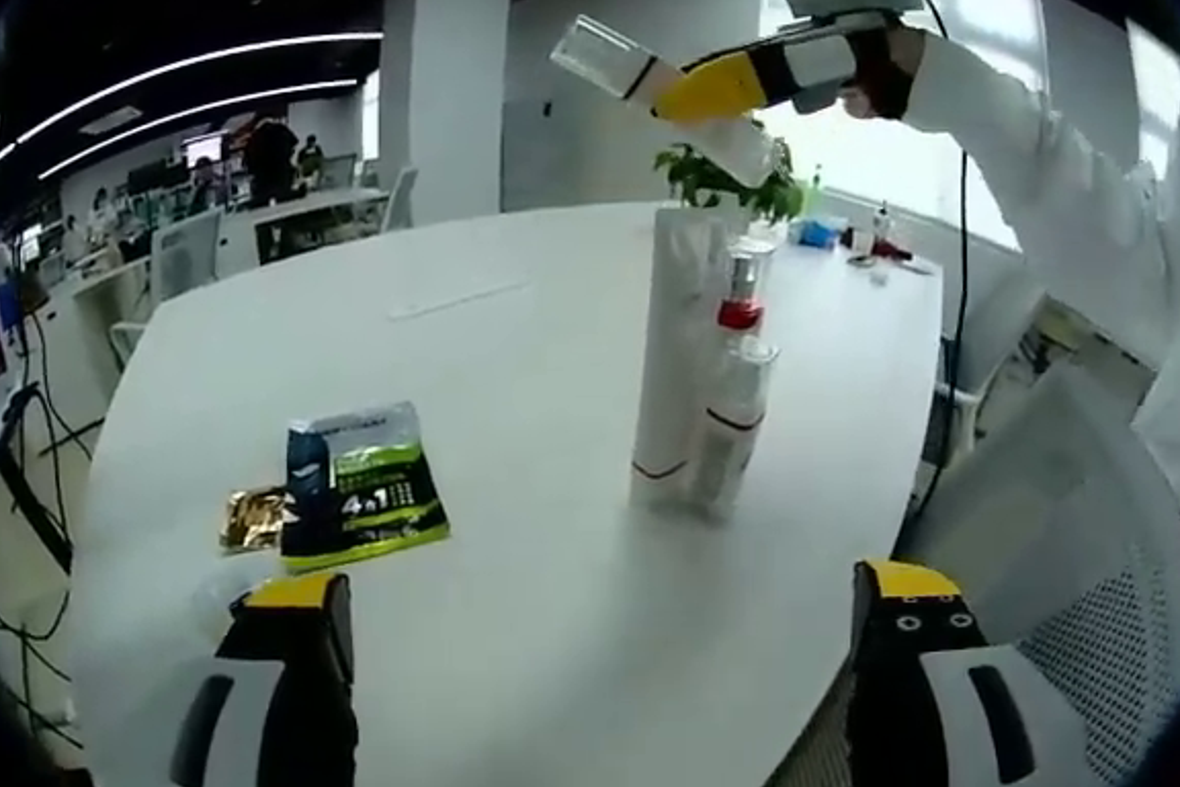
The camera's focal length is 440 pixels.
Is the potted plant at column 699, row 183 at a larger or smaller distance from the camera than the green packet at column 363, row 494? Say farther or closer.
Farther.
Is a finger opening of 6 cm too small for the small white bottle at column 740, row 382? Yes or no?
No.
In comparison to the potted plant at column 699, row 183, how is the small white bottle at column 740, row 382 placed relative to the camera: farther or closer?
Closer.
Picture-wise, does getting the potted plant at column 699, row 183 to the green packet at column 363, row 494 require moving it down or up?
Down.
